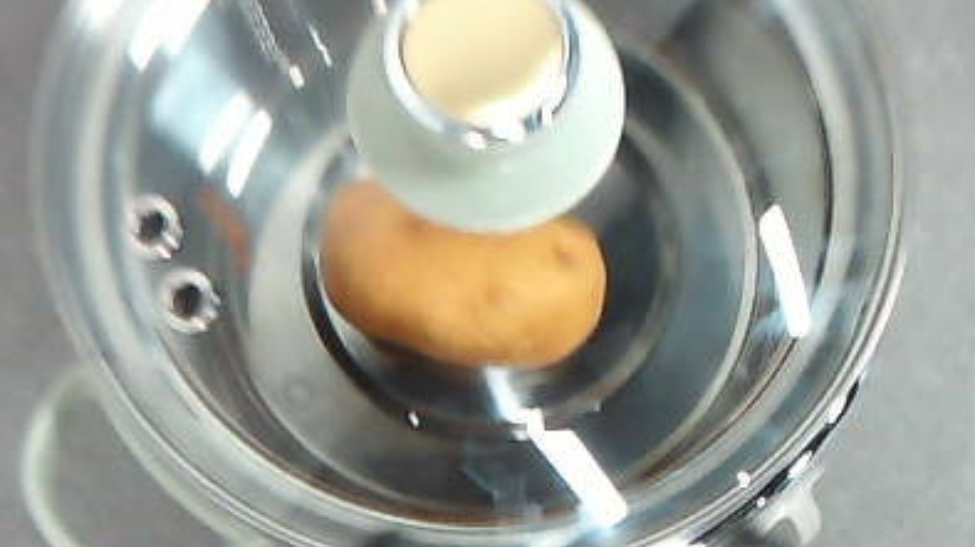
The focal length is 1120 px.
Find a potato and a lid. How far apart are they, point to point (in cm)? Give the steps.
Potato: at (429, 288), depth ≈ 34.9 cm
Lid: at (204, 122), depth ≈ 33.1 cm
Offset across the image ≈ 8.0 cm
Depth offset = 34.9 − 33.1 = 1.8 cm
Total distance = √(offset across the image² + depth offset²) = √(8.0² + 1.8²) = 8.2 cm
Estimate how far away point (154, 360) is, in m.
0.301
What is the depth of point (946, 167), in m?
0.474
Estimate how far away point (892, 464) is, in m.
0.444
